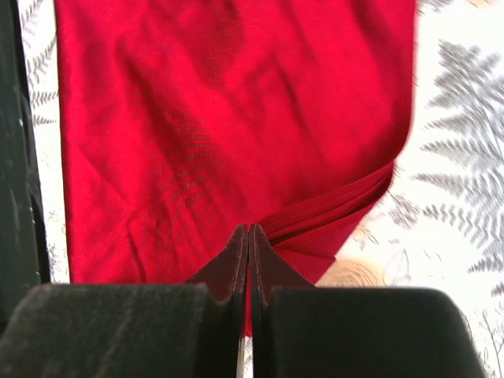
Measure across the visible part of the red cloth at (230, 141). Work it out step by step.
Actual size: about 24.7 cm
Edges: (62, 141), (404, 141)
Size in pixels = 404 - 62 = 342 px
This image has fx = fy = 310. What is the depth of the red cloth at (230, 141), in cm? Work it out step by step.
Depth = focal length * actual size / size in pixels = 310 * 24.7 / 342 = 22.4 cm
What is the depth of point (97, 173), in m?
0.232
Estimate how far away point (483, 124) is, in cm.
18.1
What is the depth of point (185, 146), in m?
0.215
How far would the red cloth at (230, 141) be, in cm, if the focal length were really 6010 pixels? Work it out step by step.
Depth = focal length * actual size / size in pixels = 6010 * 24.7 / 342 = 434.1 cm
